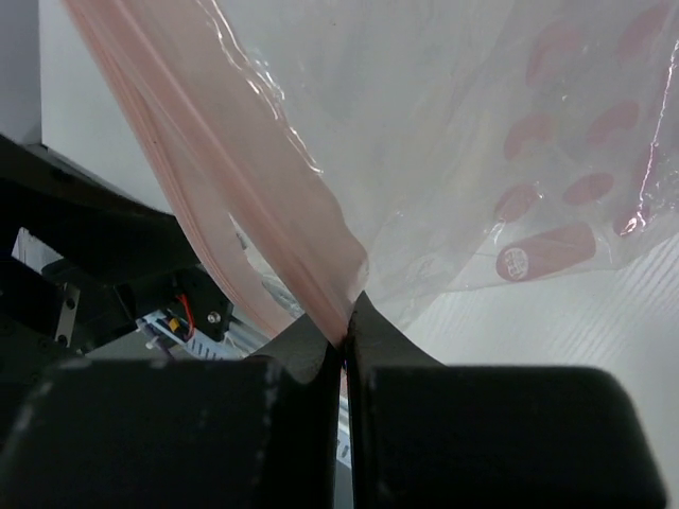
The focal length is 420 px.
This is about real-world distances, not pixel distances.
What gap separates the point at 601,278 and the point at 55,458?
1.103 ft

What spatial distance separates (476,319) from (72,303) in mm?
286

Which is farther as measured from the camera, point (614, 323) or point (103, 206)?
point (614, 323)

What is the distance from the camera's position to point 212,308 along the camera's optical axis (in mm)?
468

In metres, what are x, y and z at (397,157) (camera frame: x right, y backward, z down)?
(0.054, -0.343, -0.075)

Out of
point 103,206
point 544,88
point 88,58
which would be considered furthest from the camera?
point 88,58

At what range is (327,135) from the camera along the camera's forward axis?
1.207 ft

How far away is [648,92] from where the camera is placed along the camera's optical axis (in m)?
0.252

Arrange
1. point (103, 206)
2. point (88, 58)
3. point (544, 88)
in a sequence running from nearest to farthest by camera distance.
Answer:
point (103, 206) → point (544, 88) → point (88, 58)

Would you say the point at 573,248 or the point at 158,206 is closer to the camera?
the point at 573,248

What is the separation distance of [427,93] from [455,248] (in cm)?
12.5

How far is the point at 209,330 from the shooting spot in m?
0.480

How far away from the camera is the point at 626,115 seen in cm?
26.1

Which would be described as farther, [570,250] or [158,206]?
[158,206]

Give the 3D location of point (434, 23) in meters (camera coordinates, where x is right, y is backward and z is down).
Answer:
(0.077, -0.303, -0.166)

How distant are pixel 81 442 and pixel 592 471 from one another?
44mm

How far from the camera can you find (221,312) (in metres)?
0.463

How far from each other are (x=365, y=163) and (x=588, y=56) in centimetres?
17.7

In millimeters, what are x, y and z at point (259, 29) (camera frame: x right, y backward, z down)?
(-64, -365, -193)

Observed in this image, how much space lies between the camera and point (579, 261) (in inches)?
11.62

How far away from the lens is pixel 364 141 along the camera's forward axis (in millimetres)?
355

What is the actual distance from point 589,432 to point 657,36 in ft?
0.979

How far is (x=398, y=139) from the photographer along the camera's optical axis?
34.0 cm
